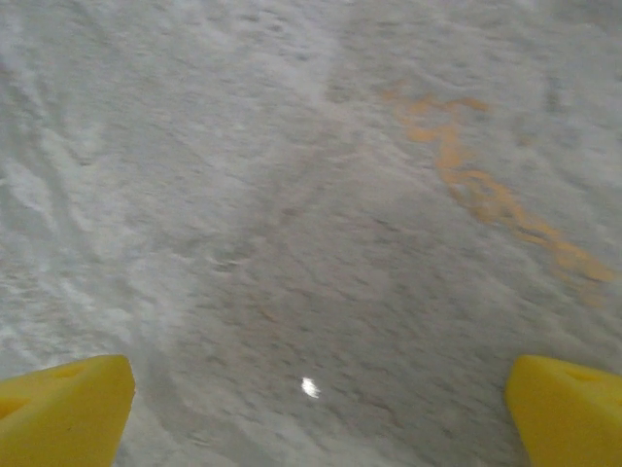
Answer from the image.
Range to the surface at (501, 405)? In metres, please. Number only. 0.094
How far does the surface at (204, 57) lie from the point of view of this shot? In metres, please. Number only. 0.115
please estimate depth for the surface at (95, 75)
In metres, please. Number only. 0.126
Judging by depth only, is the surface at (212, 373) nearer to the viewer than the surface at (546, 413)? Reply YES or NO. NO
